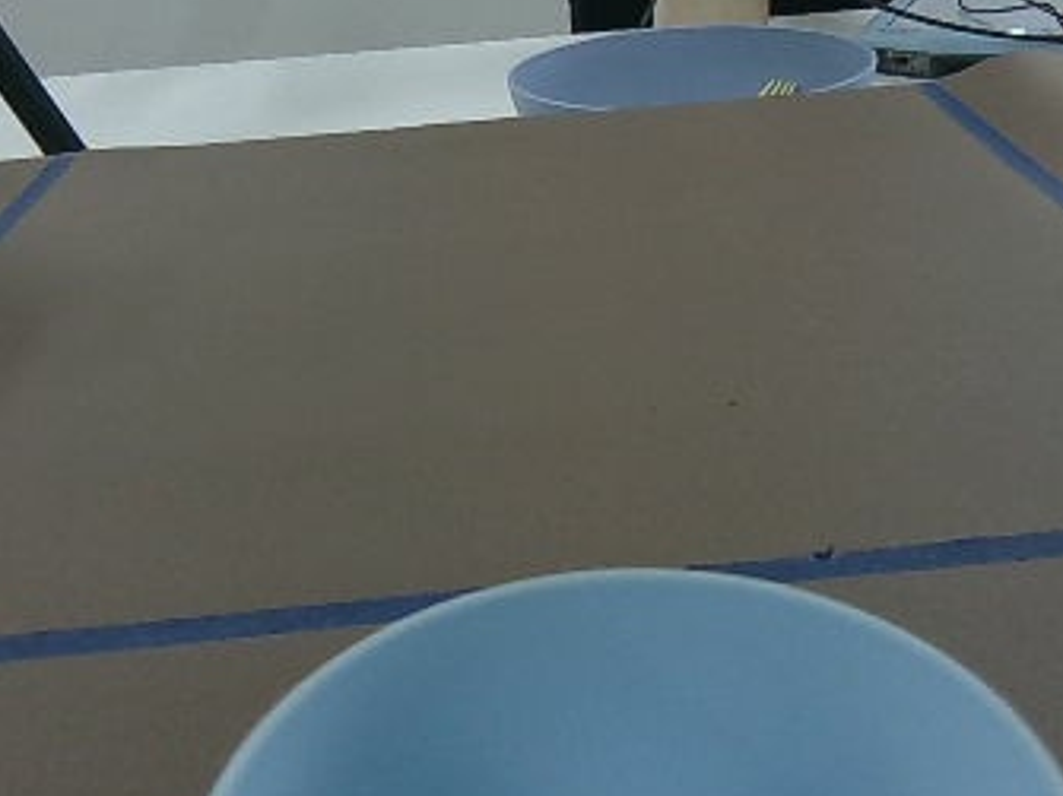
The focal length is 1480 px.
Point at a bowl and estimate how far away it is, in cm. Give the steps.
Pixel: (674, 65)
Edge pixels: (508, 79), (872, 49)
Size in the image = sqrt((872 - 508)**2 + (79 - 49)**2) = 365 px
True size ~ 19.9 cm
Depth = focal length * true size / size in the image = 1480 * 19.9 / 365 = 80.7 cm
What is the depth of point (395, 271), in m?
0.509
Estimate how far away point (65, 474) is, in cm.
38.4
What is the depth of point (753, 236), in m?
0.519
